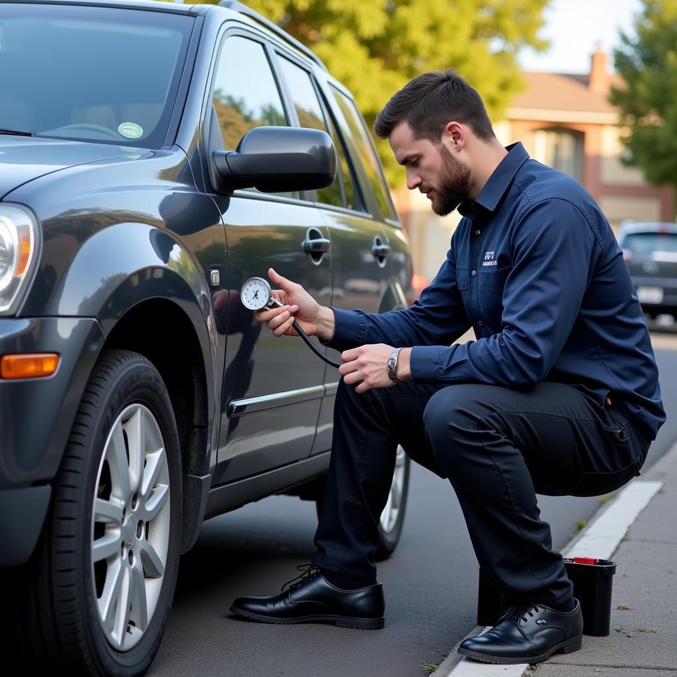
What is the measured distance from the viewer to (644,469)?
7.32 metres

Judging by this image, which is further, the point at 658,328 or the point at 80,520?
the point at 658,328

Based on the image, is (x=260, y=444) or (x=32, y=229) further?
(x=260, y=444)

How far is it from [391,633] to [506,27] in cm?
2373

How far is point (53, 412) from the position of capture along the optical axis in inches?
99.7

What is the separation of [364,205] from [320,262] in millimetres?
1095

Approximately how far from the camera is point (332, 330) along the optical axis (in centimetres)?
386

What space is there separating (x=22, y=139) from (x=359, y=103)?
20.7 metres

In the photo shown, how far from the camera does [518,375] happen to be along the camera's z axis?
130 inches

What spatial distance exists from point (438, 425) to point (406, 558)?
1858mm

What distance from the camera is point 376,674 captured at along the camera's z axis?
3303mm

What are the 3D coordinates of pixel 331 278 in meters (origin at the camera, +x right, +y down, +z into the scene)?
(-0.02, -0.21, 4.29)

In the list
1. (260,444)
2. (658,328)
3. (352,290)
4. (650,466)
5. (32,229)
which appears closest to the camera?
(32,229)

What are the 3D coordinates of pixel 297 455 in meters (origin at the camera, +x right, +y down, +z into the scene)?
(-0.14, 0.39, 4.14)

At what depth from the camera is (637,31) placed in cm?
3931

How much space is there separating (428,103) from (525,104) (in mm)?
43033

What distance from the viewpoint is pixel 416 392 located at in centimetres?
369

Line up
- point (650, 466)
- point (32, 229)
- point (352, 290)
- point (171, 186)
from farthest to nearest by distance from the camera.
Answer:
point (650, 466), point (352, 290), point (171, 186), point (32, 229)

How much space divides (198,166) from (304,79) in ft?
5.24

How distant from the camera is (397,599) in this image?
423 cm

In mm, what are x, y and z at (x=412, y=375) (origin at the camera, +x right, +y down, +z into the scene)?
(206, 101, 3443)

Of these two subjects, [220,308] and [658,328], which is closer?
[220,308]

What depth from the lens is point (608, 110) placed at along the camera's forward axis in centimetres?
4562
